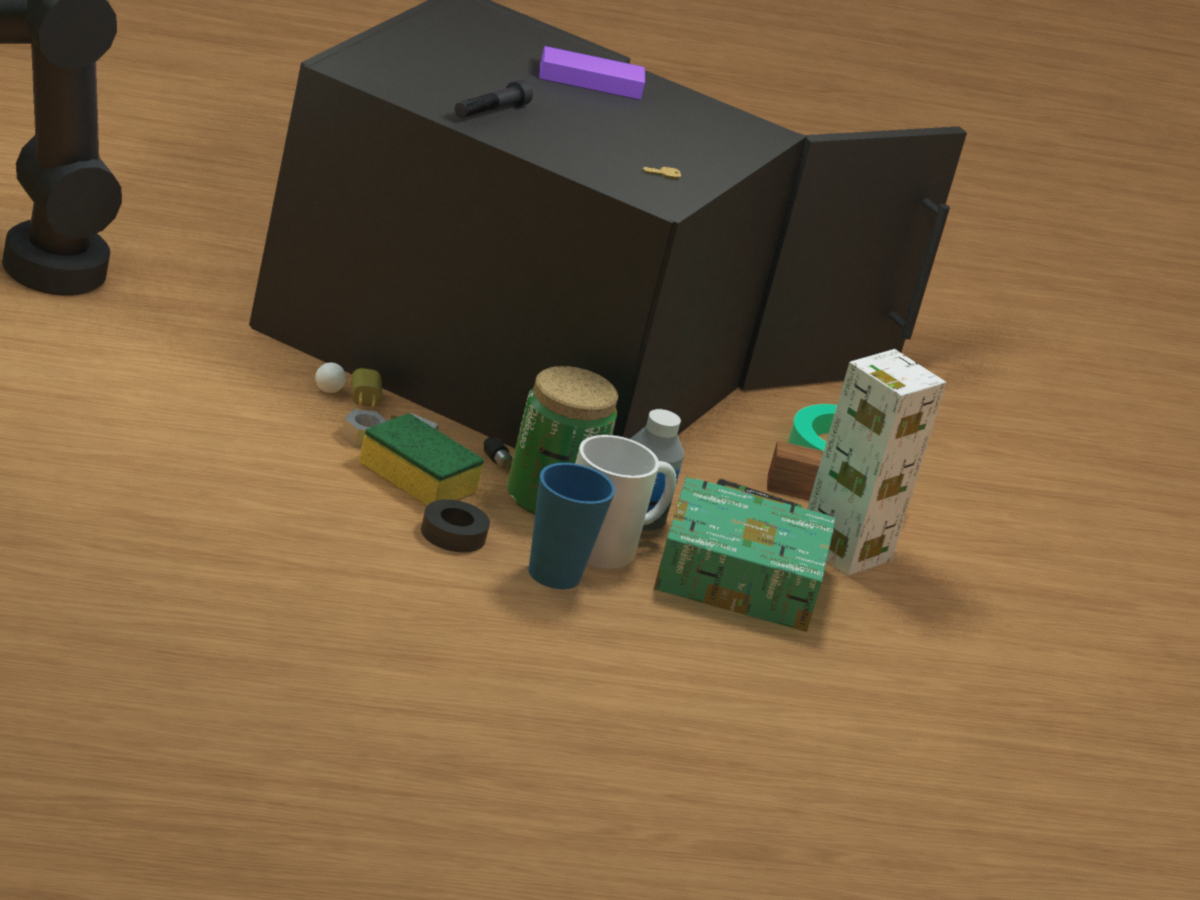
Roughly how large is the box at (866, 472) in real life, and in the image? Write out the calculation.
Physical size ≈ 21.3 cm
Opposite edges: (837, 568), (903, 355)
Apparent size = √((903 − 837)² + (568 − 355)²) = 223 px
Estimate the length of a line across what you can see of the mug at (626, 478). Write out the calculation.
Physical size ≈ 10.8 cm
Opposite edges: (622, 437), (635, 553)
Apparent size = √((635 − 622)² + (553 − 437)²) = 117 px
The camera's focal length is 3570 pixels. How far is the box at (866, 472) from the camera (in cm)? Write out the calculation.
Distance from the camera = focal length × physical size / apparent size = 3570 × 21.3 / 223 = 341.0 cm
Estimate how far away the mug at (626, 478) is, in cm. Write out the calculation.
Distance from the camera = focal length × physical size / apparent size = 3570 × 10.8 / 117 = 329.5 cm
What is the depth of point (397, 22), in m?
3.553
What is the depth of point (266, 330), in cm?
353.9
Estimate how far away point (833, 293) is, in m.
3.657
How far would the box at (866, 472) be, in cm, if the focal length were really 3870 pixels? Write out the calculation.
Distance from the camera = focal length × physical size / apparent size = 3870 × 21.3 / 223 = 369.6 cm
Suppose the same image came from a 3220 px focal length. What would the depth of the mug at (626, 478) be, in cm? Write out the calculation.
Distance from the camera = focal length × physical size / apparent size = 3220 × 10.8 / 117 = 297.2 cm
